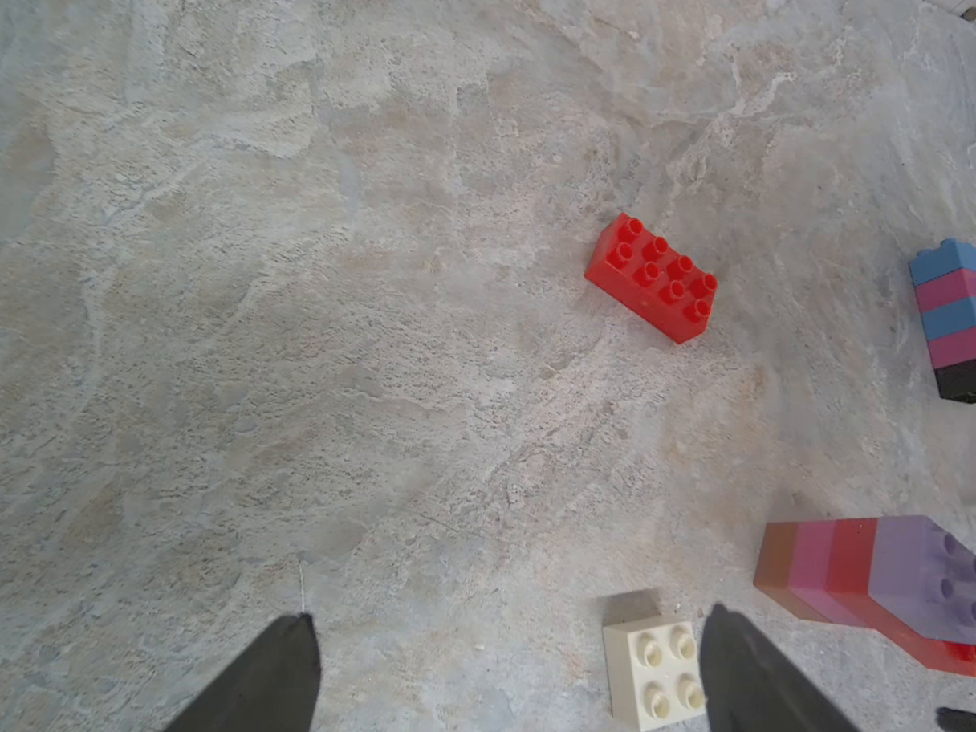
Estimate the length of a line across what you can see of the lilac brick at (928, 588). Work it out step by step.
Actual size ≈ 3.9 cm
Edges: (922, 635), (938, 526)
Size in the image = sqrt((938 - 922)^2 + (635 - 526)^2) = 110 px
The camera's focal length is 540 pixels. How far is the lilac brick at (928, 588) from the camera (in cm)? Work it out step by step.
Depth = focal length * actual size / size in the image = 540 * 3.9 / 110 = 19.1 cm
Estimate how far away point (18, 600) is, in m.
0.152
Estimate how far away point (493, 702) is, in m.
0.191
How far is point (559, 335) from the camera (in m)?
0.248
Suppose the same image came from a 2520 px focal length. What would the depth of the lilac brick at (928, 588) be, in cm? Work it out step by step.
Depth = focal length * actual size / size in the image = 2520 * 3.9 / 110 = 89.3 cm
